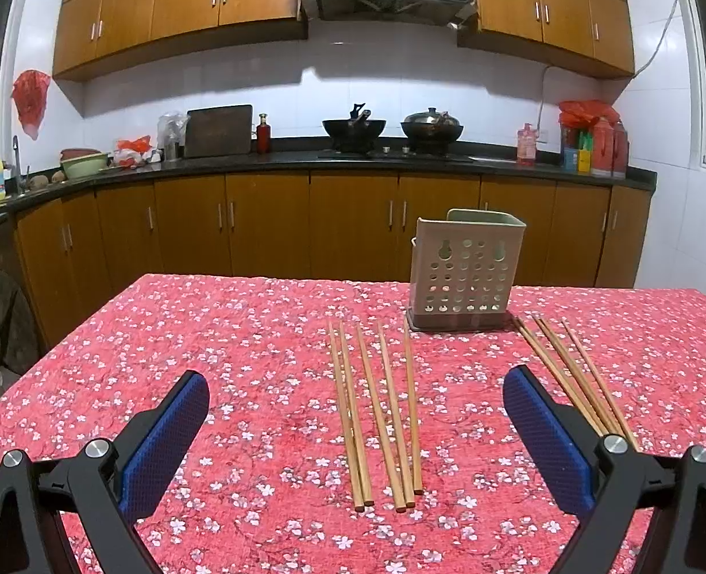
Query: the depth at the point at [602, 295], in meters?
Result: Approx. 0.545 meters.
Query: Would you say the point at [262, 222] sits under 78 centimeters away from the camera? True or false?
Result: False.
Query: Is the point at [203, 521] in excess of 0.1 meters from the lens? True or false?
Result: True.
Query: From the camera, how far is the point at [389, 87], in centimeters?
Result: Approx. 180.7 centimeters.
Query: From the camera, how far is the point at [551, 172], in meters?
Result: Approx. 1.472 meters.
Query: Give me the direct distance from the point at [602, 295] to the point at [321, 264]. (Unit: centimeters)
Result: Approx. 123.4 centimeters.
